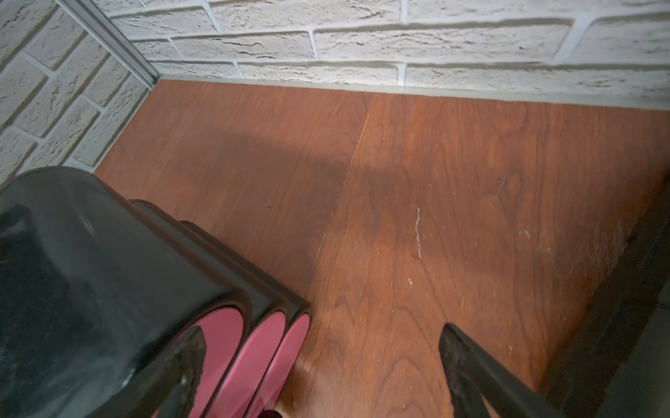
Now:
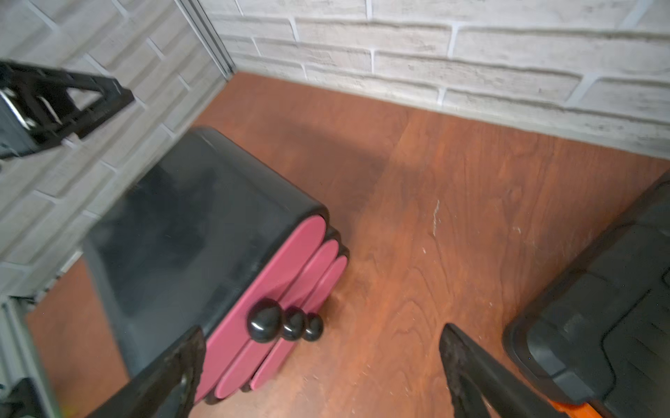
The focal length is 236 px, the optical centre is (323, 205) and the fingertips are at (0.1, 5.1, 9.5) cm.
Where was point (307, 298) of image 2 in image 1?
[252, 404]
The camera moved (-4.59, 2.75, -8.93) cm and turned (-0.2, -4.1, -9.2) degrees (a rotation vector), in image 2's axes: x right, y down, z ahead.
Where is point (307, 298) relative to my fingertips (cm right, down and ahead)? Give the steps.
Match in image 1: (252, 404)
Lens distortion: small
Corrected for the turn = (252, 404) rotated by (0.2, 4.1, 9.2) degrees = (240, 386)
Parallax in y = 386 - 298 = 88 px
Pixels from centre = 386 - 205 = 181 px
Depth = (focal length · move down - pixels from centre · move ahead) / parallax = (236 · 2.75 - 181 · (-8.93)) / 88 = (649 - (-1616.33)) / 88 = 2265.33 / 88 = 25.7 cm
Right of the camera ≈ -1.7 cm
Down from the camera ≈ 9.6 cm
Offset = (right, down, depth) - fingertips = (-1.7, 9.6, 25.7) - (0.1, 5.1, 9.5) = (-1.8, 4.5, 16.2) cm
If I closed now, would that point be between the fingertips? no
